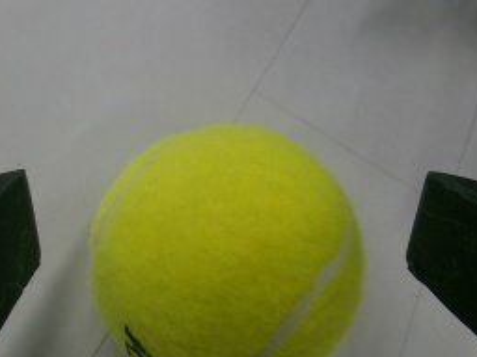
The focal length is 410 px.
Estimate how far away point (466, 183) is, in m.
0.082
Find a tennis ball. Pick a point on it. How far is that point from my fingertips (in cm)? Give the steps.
Where the fingertips would meet: at (215, 205), depth ≈ 10.8 cm
Tennis ball: at (226, 244), depth ≈ 7.3 cm
Ahead = object depth - fingertip depth = 7.3 - 10.8 = -3.5 cm
Right of the fingertips ≈ 0.1 cm
Down from the fingertips ≈ 0.8 cm
Straight-line distance = √(ahead² + right² + down²) = √((-3.5)² + 0.1² + 0.8²) = 3.6 cm
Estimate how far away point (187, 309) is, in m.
0.074
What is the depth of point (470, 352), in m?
0.148
